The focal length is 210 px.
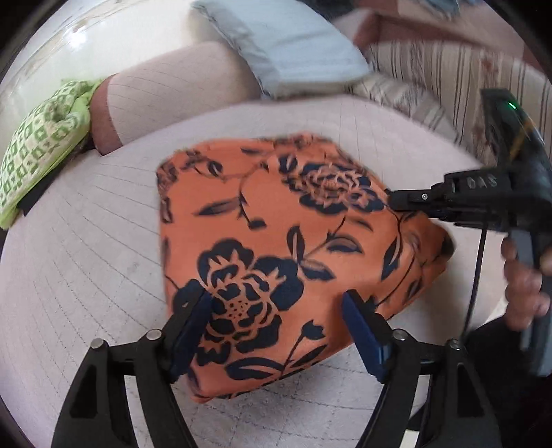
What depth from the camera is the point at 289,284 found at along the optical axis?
12.7 cm

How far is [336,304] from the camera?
0.123m

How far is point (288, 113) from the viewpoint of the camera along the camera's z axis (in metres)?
0.424

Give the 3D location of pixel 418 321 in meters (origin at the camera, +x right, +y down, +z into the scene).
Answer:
(0.142, 0.085, 0.161)

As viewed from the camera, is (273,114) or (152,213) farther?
(273,114)

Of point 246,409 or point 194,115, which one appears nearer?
point 246,409

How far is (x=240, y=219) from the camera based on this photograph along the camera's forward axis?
0.508 feet

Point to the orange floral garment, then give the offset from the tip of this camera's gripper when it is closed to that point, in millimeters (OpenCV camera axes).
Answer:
[276, 255], offset (1, -22, 6)

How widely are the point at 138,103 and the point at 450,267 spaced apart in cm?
73.2

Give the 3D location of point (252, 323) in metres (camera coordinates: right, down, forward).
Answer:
(-0.013, 0.053, 0.118)

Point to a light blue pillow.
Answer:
[287, 44]

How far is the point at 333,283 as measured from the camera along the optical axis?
0.417 feet

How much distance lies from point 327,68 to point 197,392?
619 millimetres

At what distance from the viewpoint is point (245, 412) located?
12.6 centimetres

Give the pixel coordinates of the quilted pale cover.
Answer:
[86,276]

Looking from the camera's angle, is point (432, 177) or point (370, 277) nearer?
point (370, 277)

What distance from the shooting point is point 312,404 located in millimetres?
128

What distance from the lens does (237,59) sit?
16.73 inches

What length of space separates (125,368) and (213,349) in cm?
6.1

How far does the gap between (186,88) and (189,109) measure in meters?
0.062
